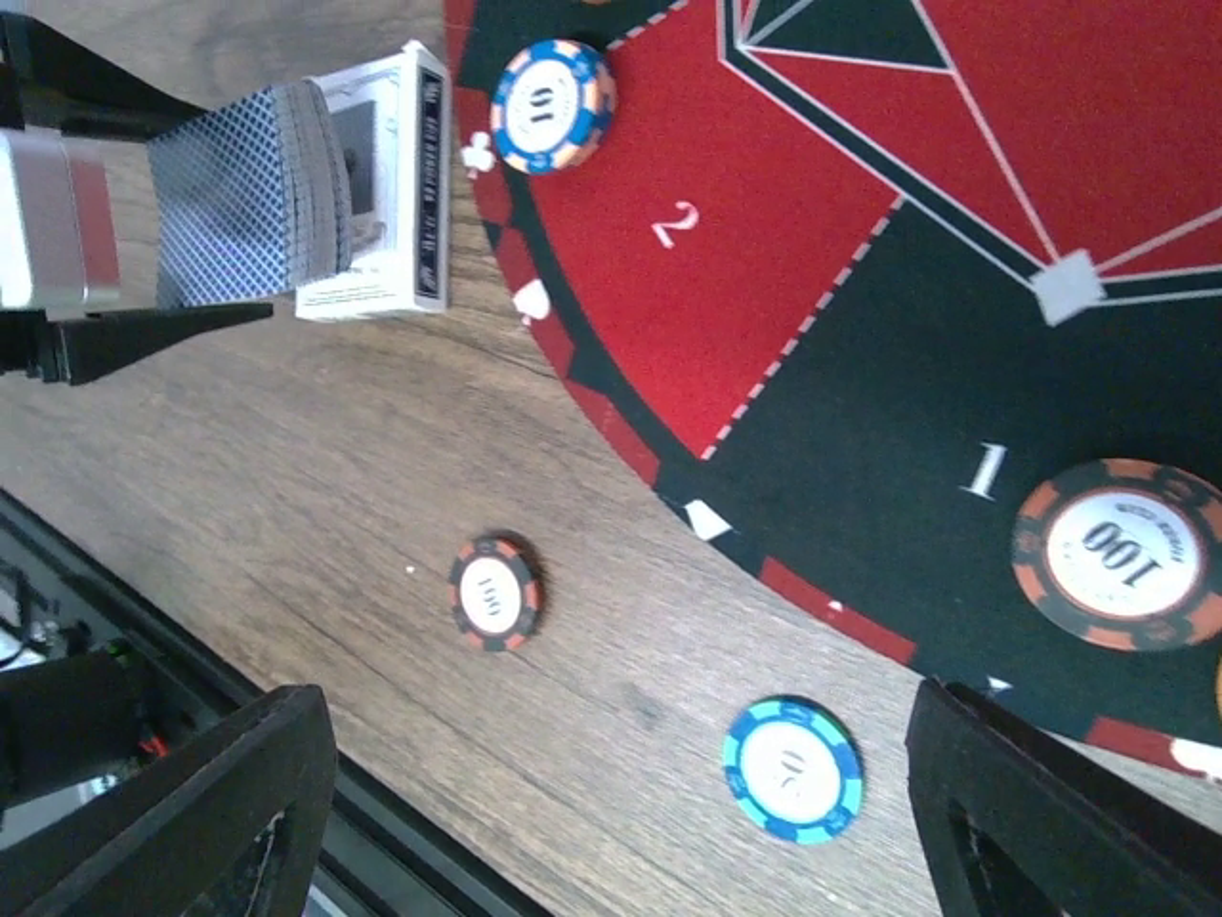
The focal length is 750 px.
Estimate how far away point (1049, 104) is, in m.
0.17
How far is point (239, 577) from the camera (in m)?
0.35
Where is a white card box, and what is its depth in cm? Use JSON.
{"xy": [388, 106], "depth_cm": 26.2}
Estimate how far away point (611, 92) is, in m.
0.23
